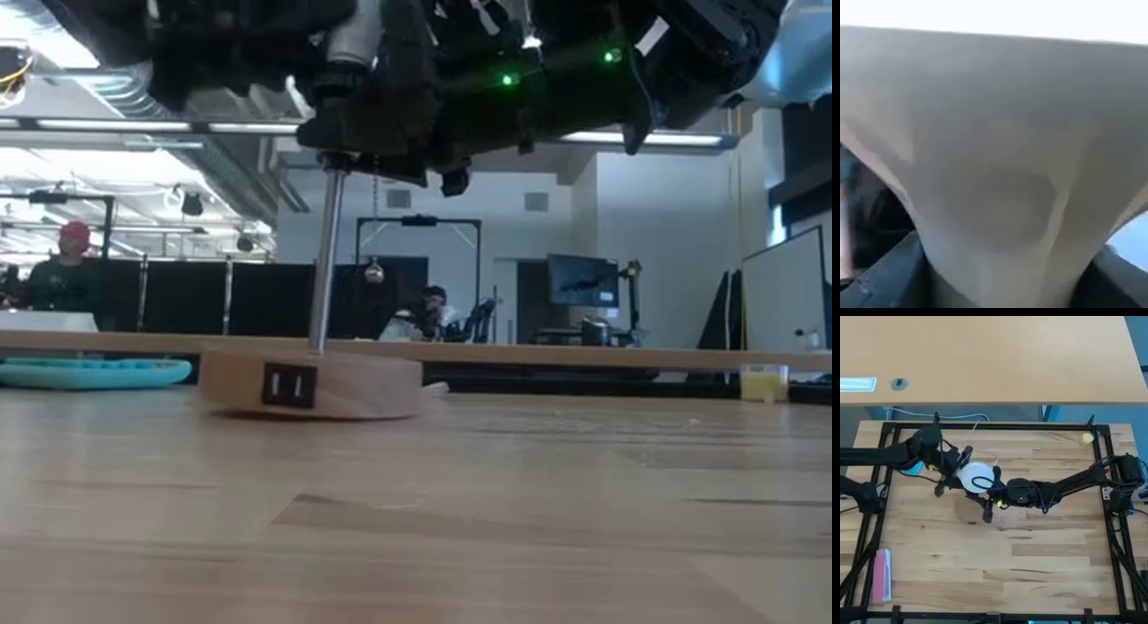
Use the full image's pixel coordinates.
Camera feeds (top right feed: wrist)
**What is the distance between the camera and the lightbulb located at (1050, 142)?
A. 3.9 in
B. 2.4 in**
B.

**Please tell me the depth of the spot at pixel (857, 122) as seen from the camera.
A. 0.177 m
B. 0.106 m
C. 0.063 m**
C.

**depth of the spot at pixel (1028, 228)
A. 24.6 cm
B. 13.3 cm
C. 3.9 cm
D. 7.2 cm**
D.

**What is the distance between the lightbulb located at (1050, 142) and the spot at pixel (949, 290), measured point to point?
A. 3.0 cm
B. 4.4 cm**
B.

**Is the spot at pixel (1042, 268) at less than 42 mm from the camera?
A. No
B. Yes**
A.

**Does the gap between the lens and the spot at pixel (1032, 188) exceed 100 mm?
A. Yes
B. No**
B.

